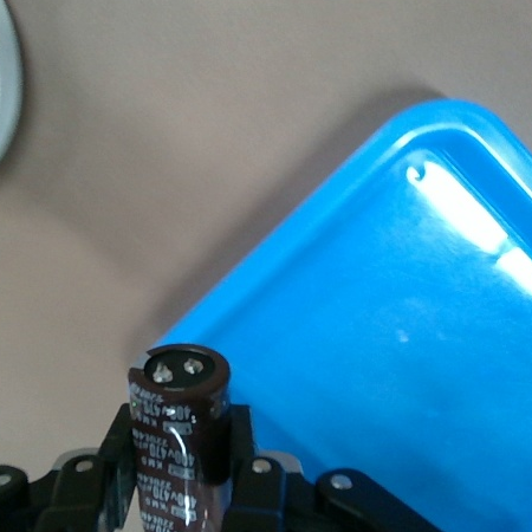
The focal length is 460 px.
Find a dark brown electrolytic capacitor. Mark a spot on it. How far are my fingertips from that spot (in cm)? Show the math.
Where the fingertips would meet: at (184, 446), depth ≈ 16.4 cm
Dark brown electrolytic capacitor: at (179, 387), depth ≈ 12.7 cm
Forward = object depth − fingertip depth = 12.7 − 16.4 = -3.7 cm
Right of the fingertips ≈ 0.1 cm
Down from the fingertips ≈ -3.1 cm
Straight-line distance = √(forward² + right² + down²) = √((-3.7)² + 0.1² + (-3.1)²) = 4.8 cm
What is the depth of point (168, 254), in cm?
29.0
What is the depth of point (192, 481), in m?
0.130
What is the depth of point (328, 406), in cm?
30.8
